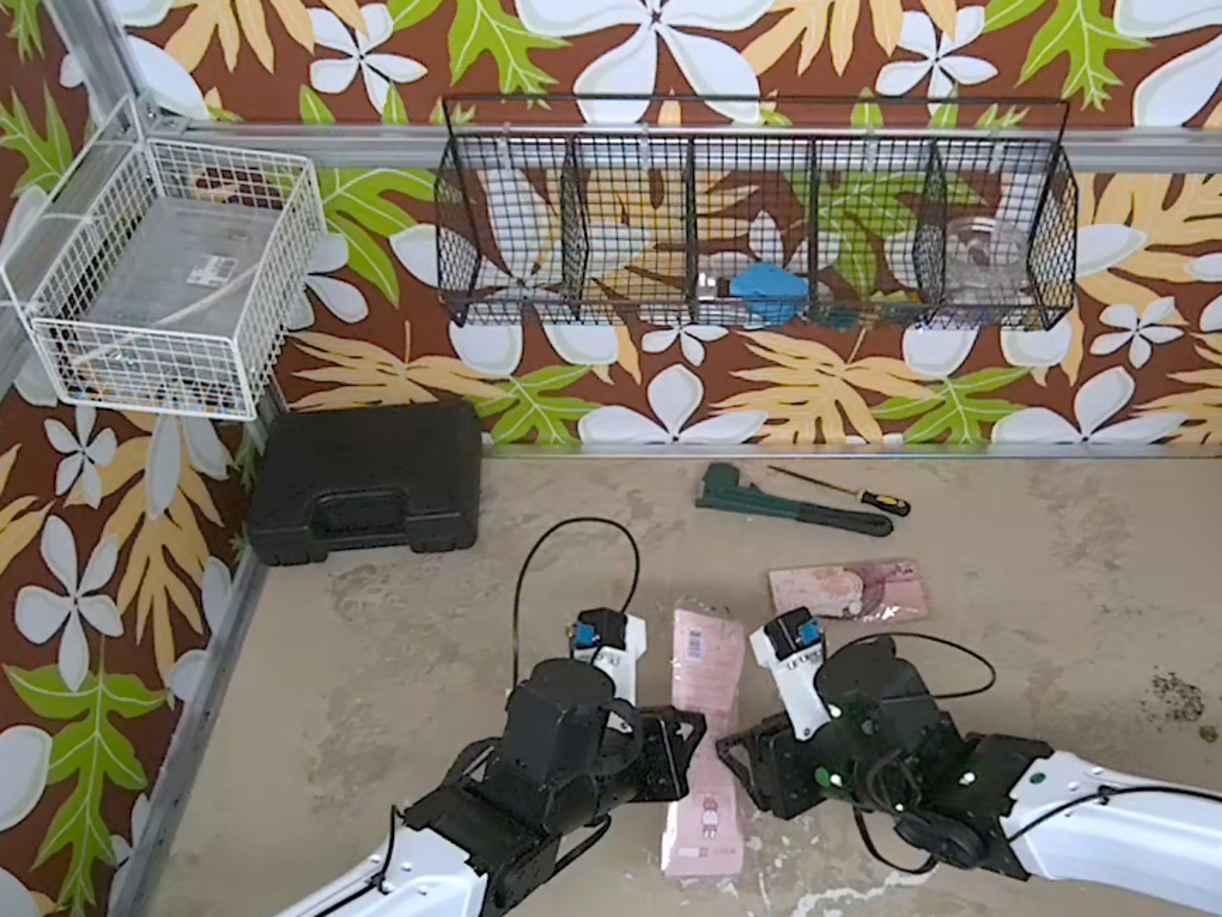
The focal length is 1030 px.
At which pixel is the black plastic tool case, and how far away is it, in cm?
(348, 476), 119.6 cm
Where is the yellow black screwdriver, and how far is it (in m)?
(882, 502), 1.172 m
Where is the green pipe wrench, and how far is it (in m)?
(721, 486), 1.182 m
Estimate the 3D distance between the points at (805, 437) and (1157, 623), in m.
0.46
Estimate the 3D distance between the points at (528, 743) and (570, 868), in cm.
15.7
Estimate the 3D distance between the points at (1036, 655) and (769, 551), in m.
0.31
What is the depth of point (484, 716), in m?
1.01
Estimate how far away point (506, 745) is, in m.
0.66
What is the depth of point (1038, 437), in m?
1.27
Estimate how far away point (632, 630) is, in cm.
78.9
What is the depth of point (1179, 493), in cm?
122.8
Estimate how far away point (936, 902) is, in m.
0.90
